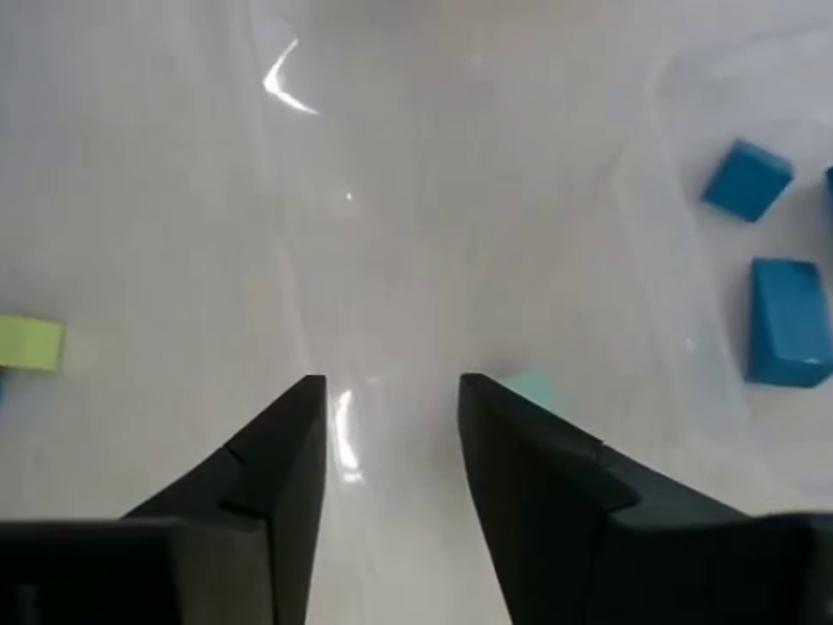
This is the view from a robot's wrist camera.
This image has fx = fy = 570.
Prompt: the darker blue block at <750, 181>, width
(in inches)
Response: Around 1.2 in

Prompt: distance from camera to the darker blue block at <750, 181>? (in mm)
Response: Around 293 mm

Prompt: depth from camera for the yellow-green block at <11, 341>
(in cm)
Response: Around 33.4 cm

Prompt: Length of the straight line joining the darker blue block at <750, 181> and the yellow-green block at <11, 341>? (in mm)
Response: Around 423 mm

